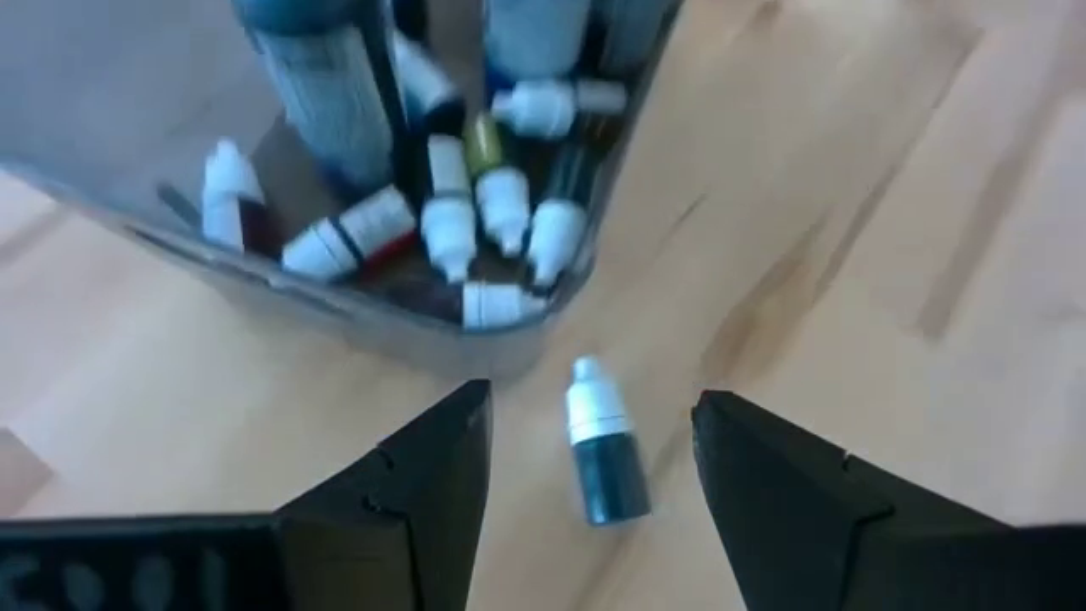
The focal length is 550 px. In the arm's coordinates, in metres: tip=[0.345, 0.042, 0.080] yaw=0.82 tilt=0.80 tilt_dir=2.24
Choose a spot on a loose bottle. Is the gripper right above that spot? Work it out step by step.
Loose bottle: at (603, 445)
Spot straight below the gripper: (548, 467)
Gap right in the image ~ 0.014 m
Gap up in the image ~ 0.004 m
Image right, in the arm's axes = (cos(yaw), sin(yaw)) = (cos(0.82), sin(0.82)) = (0.682, 0.731)
Image up, in the arm's axes = (-sin(yaw), cos(yaw)) = (-0.731, 0.682)
Move = gap right * image right + gap up * image up = 0.014 * (0.682, 0.731) + 0.004 * (-0.731, 0.682) = (0.007, 0.013) m
Goal = tip + move = (0.345, 0.042) + (0.007, 0.013) = (0.352, 0.055) m
Length of the move = sqrt(0.007**2 + 0.013**2) = 0.015 m
Lined up (within 0.02 m)? 0.015 < 0.02, so yes
